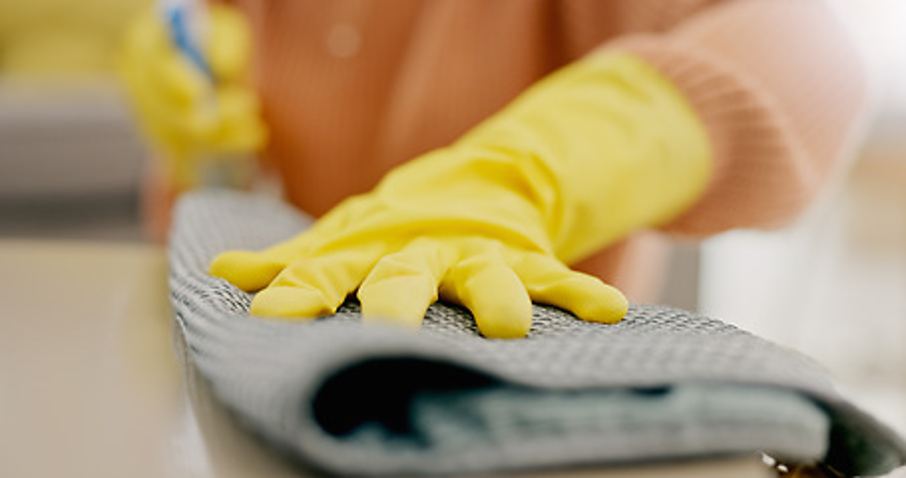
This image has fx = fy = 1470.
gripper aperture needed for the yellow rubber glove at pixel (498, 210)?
10.4cm
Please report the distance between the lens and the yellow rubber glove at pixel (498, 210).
72.6cm
